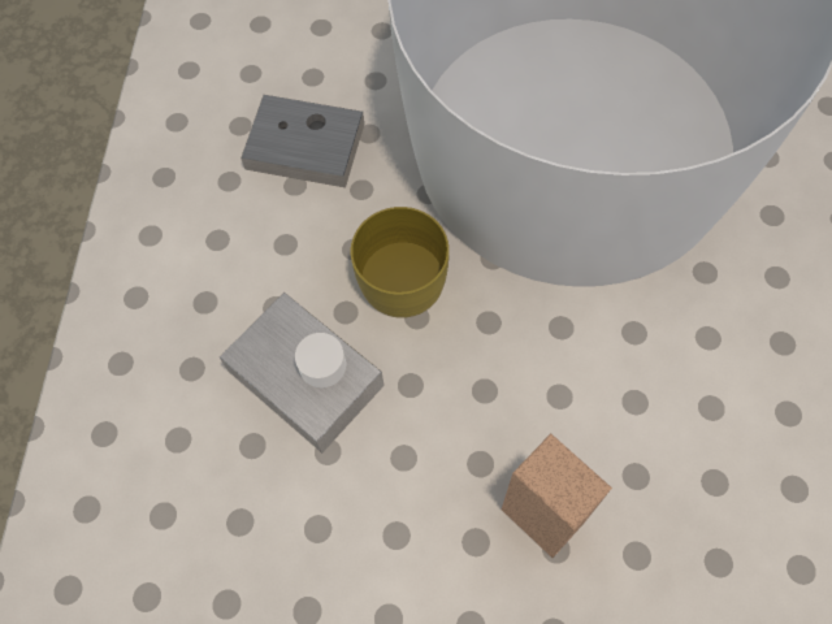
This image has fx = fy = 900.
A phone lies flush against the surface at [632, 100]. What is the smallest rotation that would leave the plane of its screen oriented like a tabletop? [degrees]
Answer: 0
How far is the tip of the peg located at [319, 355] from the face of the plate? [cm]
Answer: 1.6
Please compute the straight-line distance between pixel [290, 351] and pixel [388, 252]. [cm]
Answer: 9.5
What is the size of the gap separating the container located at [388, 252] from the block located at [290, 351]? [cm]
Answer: 3.1
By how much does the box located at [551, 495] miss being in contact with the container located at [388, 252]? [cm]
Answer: 11.6
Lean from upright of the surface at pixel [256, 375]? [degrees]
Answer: 90
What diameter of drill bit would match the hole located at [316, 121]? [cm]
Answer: 1.3
